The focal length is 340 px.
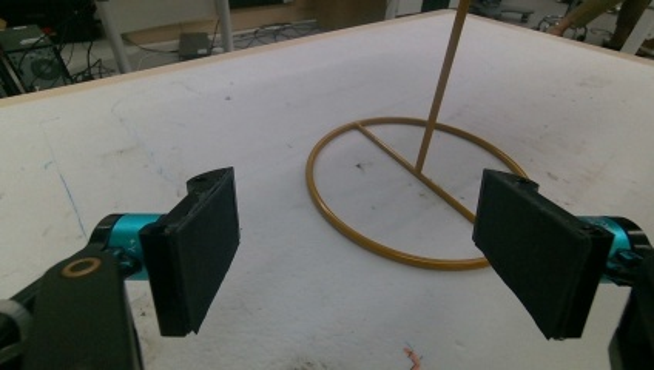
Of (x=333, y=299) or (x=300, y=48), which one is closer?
(x=333, y=299)

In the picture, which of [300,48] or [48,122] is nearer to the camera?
[48,122]

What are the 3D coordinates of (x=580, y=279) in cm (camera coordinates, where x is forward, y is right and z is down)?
(6.8, 5.2, 1.9)

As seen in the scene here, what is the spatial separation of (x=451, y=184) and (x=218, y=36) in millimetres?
2507

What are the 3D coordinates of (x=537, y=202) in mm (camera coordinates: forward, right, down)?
(81, 51, 4)

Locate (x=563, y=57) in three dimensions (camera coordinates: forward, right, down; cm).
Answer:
(46.8, 33.3, -18.0)

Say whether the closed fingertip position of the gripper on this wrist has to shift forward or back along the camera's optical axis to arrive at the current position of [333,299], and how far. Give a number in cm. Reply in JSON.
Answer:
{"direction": "forward", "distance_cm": 5.3}

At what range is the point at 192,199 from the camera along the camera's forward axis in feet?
0.27

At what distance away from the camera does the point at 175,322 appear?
7.3 centimetres

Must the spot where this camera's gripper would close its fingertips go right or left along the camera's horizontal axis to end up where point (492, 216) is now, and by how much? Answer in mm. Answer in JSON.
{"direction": "right", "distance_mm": 39}

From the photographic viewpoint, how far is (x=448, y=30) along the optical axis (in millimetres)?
549

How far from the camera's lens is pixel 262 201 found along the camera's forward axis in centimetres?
21.8

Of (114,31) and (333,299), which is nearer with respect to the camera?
(333,299)

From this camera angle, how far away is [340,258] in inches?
7.33

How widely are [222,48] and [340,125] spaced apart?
200.7 cm

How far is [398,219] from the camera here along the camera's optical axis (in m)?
0.21

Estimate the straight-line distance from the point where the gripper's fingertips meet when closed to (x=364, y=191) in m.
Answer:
0.12

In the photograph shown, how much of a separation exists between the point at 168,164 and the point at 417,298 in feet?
0.62

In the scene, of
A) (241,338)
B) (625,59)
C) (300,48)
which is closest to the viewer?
(241,338)

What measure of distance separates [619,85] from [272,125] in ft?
1.37

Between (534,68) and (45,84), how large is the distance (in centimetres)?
163.2

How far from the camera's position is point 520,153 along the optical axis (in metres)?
0.28

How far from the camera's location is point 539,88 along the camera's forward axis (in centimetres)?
37.8

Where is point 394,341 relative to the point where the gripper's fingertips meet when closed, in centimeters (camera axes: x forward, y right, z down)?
(3.9, 2.1, 6.4)

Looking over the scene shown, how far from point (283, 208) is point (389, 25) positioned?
453 millimetres

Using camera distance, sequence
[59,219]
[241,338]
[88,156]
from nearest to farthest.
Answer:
[241,338] → [59,219] → [88,156]

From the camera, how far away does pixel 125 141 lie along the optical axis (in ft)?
0.86
